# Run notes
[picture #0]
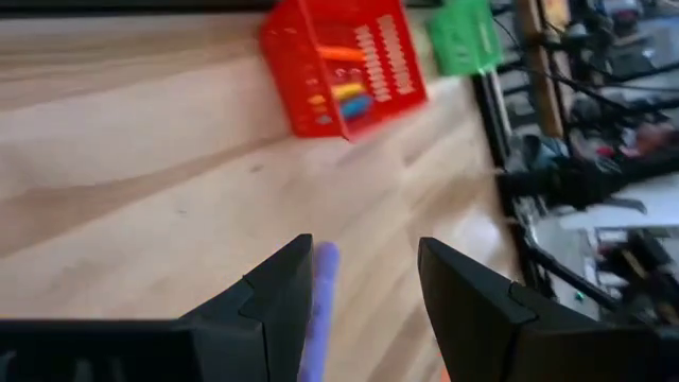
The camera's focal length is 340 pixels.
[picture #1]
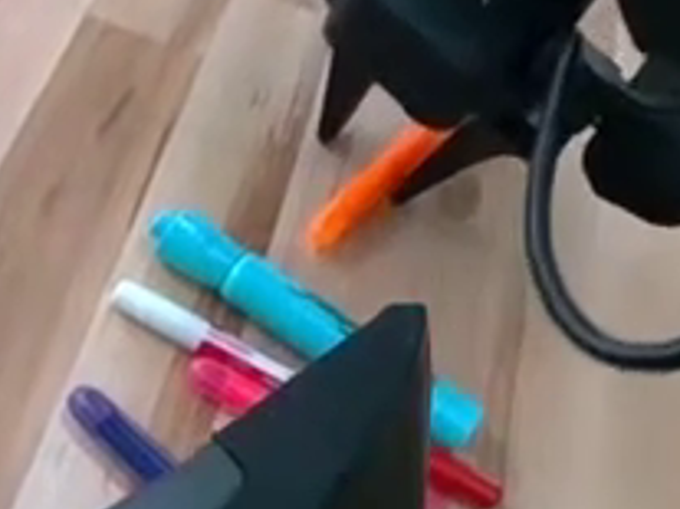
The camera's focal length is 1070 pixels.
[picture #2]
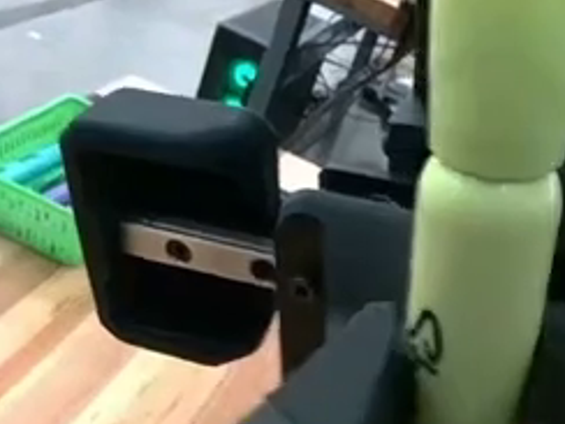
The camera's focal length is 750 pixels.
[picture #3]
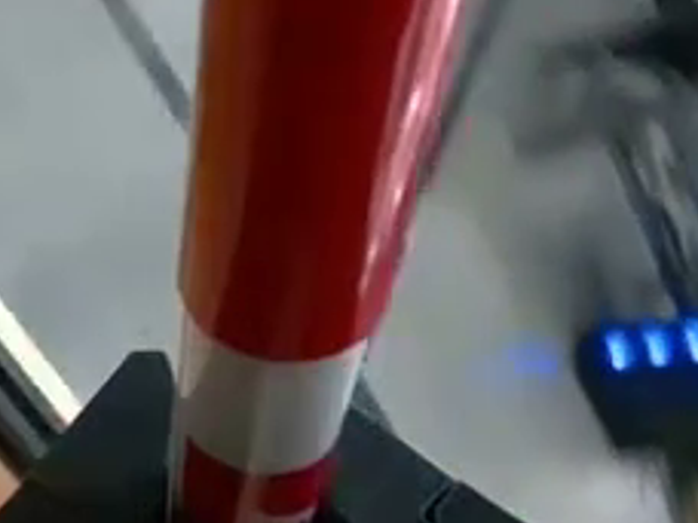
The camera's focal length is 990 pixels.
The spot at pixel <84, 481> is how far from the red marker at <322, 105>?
approximately 37 millimeters
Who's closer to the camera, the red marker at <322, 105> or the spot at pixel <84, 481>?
the red marker at <322, 105>
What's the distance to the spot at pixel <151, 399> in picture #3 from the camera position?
approximately 91 millimeters
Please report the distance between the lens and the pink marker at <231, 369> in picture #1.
approximately 339 millimeters
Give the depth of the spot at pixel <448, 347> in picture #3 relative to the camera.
approximately 2804 millimeters
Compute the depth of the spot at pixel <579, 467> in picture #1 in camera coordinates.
approximately 374 millimeters
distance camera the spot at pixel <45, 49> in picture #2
approximately 2817 millimeters
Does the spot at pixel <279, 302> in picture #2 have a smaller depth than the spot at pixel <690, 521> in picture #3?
yep
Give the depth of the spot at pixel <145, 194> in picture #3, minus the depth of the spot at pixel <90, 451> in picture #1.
1452 millimeters
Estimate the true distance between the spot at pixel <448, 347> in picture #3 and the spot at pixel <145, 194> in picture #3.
approximately 1255 millimeters
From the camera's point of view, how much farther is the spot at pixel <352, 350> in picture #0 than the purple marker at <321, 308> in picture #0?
approximately 41 millimeters
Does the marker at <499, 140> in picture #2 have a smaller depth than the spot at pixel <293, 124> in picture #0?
yep
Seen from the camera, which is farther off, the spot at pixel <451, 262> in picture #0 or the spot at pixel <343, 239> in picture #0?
the spot at pixel <343, 239> in picture #0
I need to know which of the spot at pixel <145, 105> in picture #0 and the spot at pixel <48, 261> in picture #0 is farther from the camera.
the spot at pixel <145, 105> in picture #0
